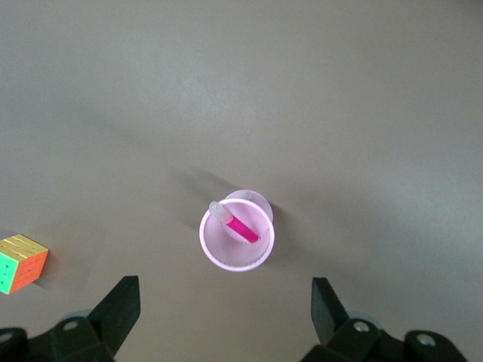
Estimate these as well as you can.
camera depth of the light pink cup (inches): 15.8
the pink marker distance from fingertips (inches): 6.6
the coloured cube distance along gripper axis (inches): 11.1
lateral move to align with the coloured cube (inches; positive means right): -13.1
